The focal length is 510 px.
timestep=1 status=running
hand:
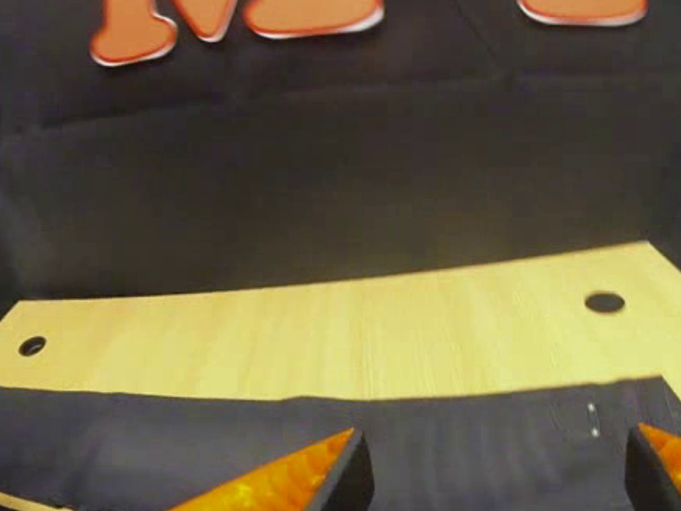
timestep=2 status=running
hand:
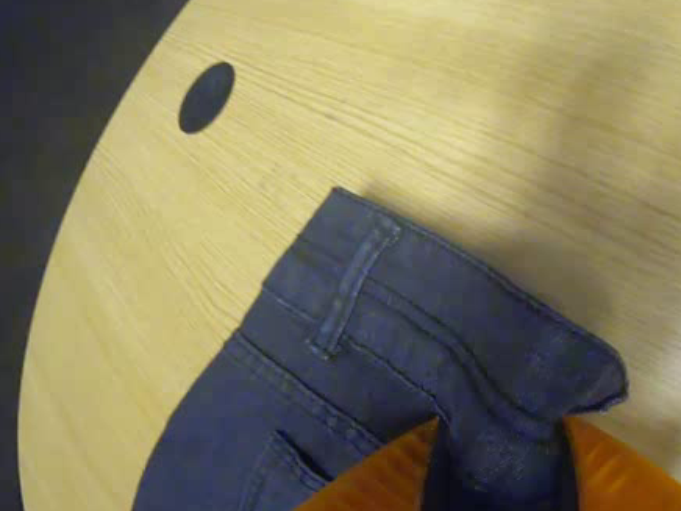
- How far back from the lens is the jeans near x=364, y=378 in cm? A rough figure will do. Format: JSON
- {"result_cm": 17}
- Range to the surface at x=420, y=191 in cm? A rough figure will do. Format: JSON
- {"result_cm": 19}
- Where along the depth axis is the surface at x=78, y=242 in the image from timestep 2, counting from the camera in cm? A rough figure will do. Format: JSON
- {"result_cm": 36}
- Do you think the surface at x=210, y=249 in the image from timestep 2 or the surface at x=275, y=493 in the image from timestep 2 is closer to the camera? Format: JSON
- {"result": "surface at x=275, y=493 in the image from timestep 2"}
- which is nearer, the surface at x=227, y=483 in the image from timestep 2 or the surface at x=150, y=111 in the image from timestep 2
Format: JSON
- {"result": "surface at x=227, y=483 in the image from timestep 2"}
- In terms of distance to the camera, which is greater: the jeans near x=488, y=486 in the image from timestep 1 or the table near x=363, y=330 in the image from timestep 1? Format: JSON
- {"result": "table"}
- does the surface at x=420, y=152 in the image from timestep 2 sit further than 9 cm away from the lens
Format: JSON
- {"result": true}
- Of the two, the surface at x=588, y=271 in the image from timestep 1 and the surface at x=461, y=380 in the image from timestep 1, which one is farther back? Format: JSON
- {"result": "surface at x=588, y=271 in the image from timestep 1"}
